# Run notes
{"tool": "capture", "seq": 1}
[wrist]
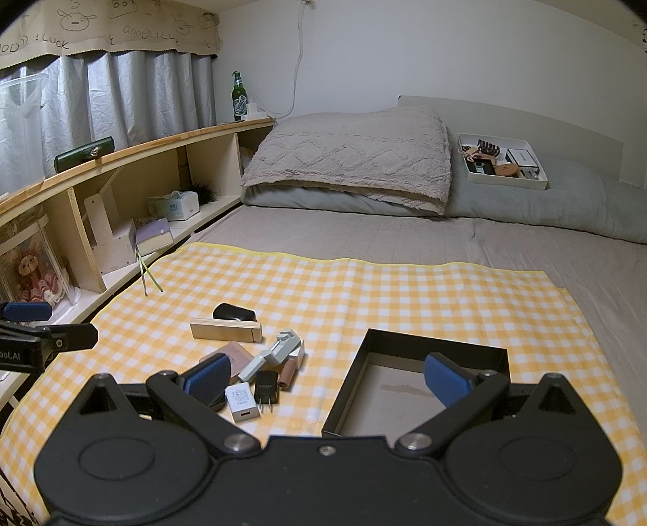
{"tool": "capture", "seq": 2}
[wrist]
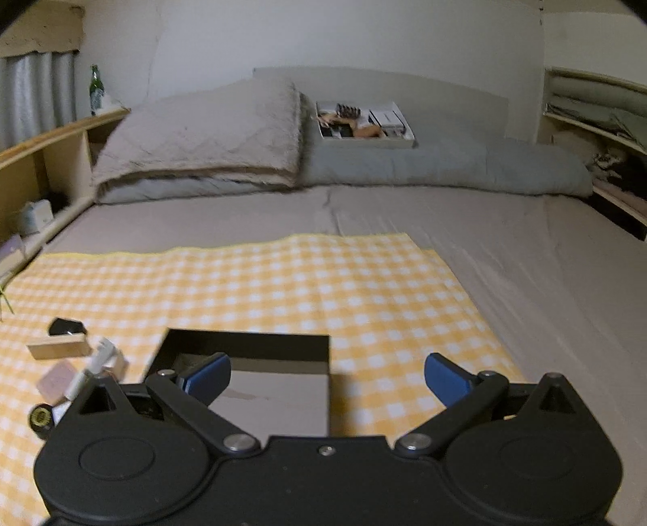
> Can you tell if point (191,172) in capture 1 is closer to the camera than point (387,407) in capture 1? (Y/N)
N
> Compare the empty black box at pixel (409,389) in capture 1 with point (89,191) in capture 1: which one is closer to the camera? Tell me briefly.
The empty black box at pixel (409,389) in capture 1, by the look of it.
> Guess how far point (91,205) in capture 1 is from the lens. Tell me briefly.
53.4 centimetres from the camera.
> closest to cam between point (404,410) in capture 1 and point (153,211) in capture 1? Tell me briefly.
Point (404,410) in capture 1.
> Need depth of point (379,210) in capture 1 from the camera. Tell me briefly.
Its depth is about 97.6 centimetres.
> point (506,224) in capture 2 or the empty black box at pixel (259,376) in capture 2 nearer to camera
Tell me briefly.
That's the empty black box at pixel (259,376) in capture 2.
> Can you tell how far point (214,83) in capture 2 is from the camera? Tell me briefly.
It's roughly 95.7 centimetres from the lens.
